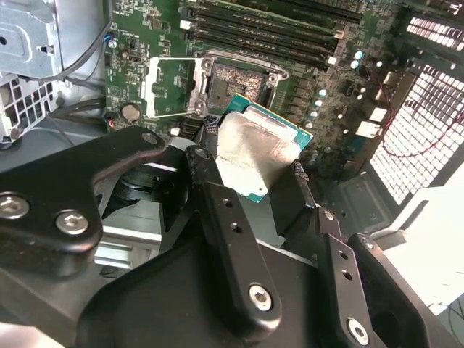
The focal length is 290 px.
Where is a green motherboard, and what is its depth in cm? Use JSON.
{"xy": [301, 58], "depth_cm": 29.5}
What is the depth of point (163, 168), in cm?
10.5
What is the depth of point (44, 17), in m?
0.21
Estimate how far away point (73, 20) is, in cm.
29.2
